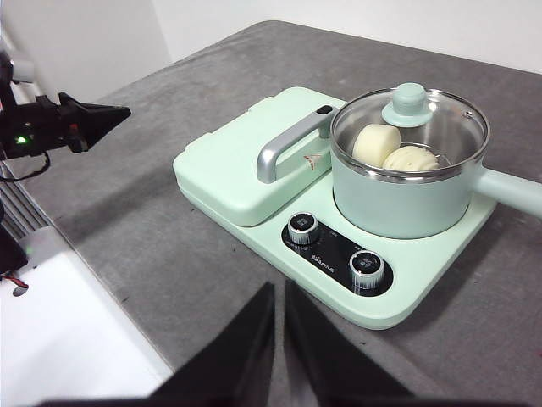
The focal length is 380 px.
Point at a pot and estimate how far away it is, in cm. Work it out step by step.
Pixel: (392, 203)
Edges: (420, 85), (444, 229)
Apparent size = √((444 − 420)² + (229 − 85)²) = 146 px
True size ≈ 14.9 cm
Depth = focal length × true size / apparent size = 380 × 14.9 / 146 = 38.8 cm
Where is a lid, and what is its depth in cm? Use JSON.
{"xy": [435, 120], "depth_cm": 41.3}
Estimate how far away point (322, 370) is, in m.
0.073
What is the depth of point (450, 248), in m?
0.391
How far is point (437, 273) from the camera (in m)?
0.373
